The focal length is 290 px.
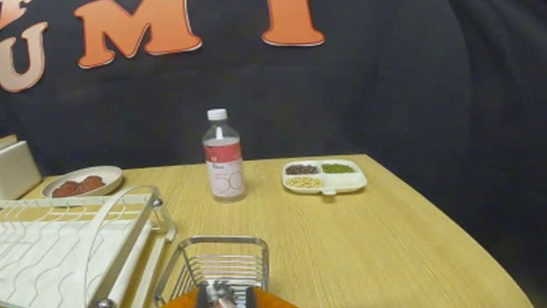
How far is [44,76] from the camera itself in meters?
0.588

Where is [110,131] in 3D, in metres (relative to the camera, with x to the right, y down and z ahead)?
(-0.419, -0.080, 0.667)

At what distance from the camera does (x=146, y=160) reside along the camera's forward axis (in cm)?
70.5

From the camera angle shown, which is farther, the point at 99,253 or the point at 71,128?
the point at 71,128

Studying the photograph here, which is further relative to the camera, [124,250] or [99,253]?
[99,253]

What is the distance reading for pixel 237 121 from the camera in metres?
0.699

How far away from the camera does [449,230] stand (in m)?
0.360

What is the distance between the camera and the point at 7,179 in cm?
45.5

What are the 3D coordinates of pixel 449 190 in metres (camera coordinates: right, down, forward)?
(0.585, 0.108, 0.813)

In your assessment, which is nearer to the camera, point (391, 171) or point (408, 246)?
point (408, 246)

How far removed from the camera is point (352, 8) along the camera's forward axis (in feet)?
2.037

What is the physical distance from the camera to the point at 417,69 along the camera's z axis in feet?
2.256

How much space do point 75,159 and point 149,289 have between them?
2.083ft

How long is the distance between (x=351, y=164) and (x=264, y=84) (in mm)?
291

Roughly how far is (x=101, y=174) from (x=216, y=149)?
0.353 meters

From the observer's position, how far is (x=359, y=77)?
2.273 feet

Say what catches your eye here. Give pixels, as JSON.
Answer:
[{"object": "white wire dish rack", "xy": [34, 257]}, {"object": "small wire basket", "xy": [220, 266]}]

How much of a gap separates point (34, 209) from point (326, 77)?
2.444 ft
